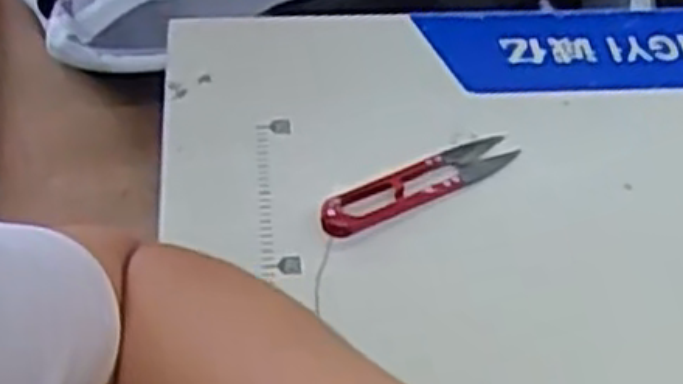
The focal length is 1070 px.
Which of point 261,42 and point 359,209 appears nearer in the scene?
point 359,209

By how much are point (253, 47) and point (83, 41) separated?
182 mm

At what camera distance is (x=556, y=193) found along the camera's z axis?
55.9 centimetres

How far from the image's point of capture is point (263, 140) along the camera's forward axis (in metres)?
0.575

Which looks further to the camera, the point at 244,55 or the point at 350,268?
the point at 244,55

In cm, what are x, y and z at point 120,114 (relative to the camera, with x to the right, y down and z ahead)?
(-16.5, -5.8, 79.7)

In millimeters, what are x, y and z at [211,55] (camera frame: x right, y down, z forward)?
(-74, -78, 614)

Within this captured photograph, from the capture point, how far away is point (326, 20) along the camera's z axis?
2.138ft

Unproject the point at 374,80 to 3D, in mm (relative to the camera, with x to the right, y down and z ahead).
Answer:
(19, -63, 605)

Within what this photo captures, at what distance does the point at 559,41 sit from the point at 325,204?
19.7 centimetres

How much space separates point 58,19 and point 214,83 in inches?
8.41

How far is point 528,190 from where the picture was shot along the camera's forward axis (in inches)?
22.00

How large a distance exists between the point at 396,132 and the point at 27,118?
37.1 centimetres

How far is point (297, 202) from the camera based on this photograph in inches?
21.29

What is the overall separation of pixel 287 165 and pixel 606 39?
0.221 m

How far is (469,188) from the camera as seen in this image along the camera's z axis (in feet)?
1.832

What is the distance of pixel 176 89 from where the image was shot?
23.38 inches

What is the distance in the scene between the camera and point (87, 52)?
75.2cm

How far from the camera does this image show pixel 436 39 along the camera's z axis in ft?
2.094

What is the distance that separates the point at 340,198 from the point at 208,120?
0.304 ft

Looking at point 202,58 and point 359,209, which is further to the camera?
point 202,58
